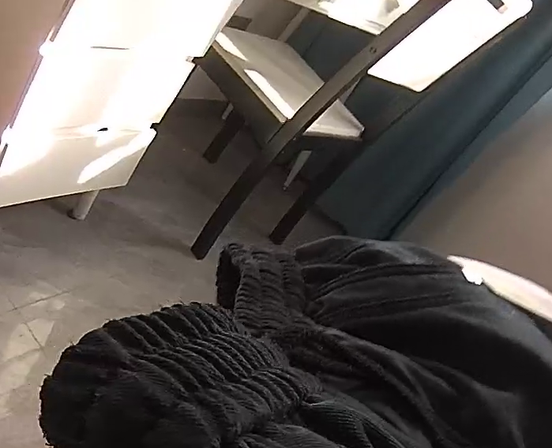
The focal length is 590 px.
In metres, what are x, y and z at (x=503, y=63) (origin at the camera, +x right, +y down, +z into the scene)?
(0.684, -0.530, 1.716)

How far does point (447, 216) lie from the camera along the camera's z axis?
1.921 meters

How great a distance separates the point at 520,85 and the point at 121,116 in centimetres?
122.9

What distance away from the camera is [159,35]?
1.020 m

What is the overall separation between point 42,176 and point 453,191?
1333mm

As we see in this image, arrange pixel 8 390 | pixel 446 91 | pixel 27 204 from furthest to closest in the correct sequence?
pixel 446 91 → pixel 27 204 → pixel 8 390

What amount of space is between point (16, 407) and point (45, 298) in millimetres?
262

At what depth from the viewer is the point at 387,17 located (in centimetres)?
142.1

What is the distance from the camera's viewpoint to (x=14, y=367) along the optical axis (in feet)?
3.104

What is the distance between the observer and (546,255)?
1.732 metres

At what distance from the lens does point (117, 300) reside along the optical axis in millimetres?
1205

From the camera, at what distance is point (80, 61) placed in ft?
3.033

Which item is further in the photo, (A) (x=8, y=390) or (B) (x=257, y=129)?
(B) (x=257, y=129)

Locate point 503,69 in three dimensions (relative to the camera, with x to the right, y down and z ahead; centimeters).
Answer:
(68.6, -51.2, 172.1)

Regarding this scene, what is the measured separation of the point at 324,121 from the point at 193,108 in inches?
27.40

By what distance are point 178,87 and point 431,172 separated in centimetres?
96.9

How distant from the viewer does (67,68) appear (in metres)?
0.914

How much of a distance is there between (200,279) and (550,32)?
4.153 feet

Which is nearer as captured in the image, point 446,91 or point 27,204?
point 27,204

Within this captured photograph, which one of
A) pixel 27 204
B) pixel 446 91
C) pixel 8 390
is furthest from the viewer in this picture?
pixel 446 91

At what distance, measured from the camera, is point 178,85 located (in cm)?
117.1

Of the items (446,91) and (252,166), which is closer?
(252,166)

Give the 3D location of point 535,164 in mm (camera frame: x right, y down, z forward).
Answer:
(808, -216, 1755)
